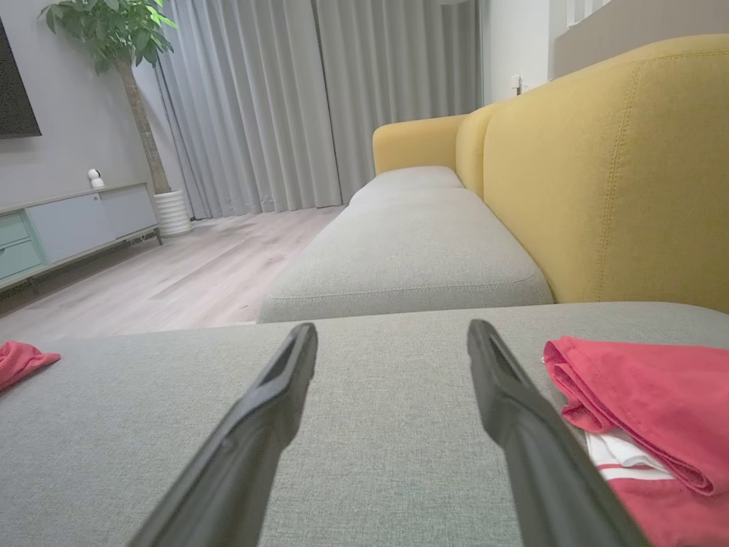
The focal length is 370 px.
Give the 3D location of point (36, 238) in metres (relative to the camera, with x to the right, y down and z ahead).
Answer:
(-1.810, -0.193, 2.129)

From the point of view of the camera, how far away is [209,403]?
0.335 meters

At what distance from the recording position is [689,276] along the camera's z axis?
517 mm

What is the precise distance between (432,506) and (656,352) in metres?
0.210

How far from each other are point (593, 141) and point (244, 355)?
56.1 cm

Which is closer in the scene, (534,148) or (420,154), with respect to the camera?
(534,148)

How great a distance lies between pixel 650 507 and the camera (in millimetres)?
177

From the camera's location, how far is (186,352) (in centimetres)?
45.1

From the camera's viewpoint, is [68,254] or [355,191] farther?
[355,191]

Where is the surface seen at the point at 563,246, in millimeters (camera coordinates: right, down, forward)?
(349, -48, 639)

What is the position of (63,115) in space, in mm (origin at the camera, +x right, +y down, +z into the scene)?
(-2158, -1128, 2816)

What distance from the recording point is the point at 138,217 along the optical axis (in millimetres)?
2917

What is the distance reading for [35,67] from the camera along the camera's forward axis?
8.611ft

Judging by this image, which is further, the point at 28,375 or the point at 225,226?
the point at 225,226

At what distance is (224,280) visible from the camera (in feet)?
6.558

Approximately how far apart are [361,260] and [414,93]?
328.9cm

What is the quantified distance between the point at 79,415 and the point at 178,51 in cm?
429.6

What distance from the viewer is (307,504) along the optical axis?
0.224m

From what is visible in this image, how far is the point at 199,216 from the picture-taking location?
4.264 m

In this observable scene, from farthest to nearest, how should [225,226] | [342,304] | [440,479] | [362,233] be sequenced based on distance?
[225,226]
[362,233]
[342,304]
[440,479]

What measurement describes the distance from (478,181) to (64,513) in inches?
66.71

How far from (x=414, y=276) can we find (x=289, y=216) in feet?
10.468

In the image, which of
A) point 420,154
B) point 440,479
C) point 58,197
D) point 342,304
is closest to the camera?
point 440,479
